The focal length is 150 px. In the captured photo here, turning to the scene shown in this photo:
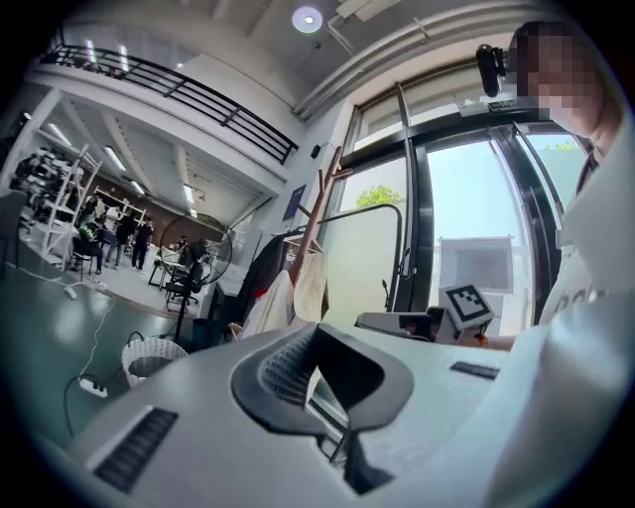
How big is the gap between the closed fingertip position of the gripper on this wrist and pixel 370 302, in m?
1.02

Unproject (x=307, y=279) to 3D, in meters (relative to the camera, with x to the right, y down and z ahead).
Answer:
(-0.022, 0.087, 0.455)

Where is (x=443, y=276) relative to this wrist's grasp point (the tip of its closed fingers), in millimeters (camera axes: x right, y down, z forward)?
(726, 92, 585)

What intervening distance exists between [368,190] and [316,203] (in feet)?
3.70

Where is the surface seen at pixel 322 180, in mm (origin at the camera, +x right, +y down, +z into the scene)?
(35, -280, 559)

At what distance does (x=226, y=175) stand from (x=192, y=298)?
304.4 cm

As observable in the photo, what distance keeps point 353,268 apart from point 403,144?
4.256ft

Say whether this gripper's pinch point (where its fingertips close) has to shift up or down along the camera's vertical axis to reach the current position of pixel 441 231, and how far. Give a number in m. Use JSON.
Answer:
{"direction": "up", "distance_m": 0.175}

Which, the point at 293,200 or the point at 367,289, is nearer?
the point at 367,289

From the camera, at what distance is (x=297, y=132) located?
2857 millimetres

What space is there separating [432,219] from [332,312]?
3.347 ft

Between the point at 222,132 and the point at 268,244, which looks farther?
the point at 222,132

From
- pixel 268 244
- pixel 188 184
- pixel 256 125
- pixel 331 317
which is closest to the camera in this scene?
pixel 268 244

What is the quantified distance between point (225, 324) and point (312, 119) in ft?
13.84

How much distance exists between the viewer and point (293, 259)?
103.8 centimetres

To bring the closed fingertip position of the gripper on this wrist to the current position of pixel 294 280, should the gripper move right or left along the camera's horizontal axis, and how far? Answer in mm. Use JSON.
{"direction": "left", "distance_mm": 71}

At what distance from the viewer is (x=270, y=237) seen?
194.0 cm

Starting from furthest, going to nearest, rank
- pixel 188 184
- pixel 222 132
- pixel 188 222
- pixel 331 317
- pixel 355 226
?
pixel 188 222
pixel 188 184
pixel 222 132
pixel 355 226
pixel 331 317

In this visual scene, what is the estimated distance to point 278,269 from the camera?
0.94 m

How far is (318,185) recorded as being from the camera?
1587mm

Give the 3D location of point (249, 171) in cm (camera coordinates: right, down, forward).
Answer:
(-100.8, -124.9, 208.0)

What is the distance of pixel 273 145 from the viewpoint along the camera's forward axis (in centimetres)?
249.9

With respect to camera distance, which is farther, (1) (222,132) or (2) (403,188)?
(1) (222,132)

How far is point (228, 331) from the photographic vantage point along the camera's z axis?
1.24 metres

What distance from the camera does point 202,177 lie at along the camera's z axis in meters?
2.77

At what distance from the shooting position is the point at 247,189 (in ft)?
9.84

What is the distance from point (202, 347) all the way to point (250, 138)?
10.623 feet
